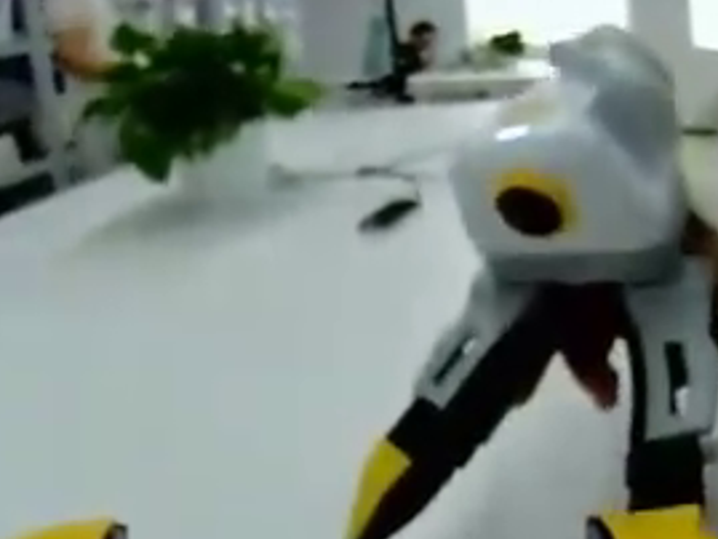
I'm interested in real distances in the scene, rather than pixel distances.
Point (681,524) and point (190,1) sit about 374.5 centimeters from each other.
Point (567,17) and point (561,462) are 486.5 centimeters apart.
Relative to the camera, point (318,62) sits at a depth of 457.0 centimeters.
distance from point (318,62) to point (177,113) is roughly 412.2 centimeters
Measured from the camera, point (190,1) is 320.3 centimeters away.
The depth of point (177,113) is 74.4 centimeters.
